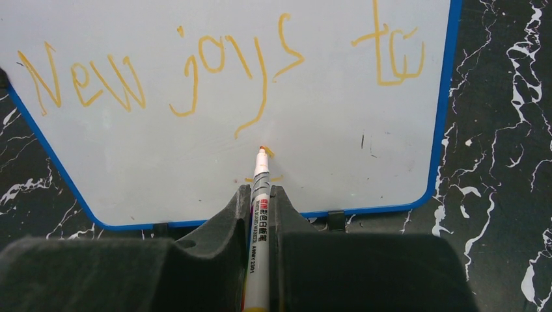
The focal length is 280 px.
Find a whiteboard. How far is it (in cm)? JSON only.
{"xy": [159, 86], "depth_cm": 18.2}
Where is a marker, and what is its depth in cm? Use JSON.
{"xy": [254, 292], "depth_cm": 8.5}
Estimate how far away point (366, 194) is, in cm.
22.4
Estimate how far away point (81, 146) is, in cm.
21.0
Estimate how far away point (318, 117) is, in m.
0.194
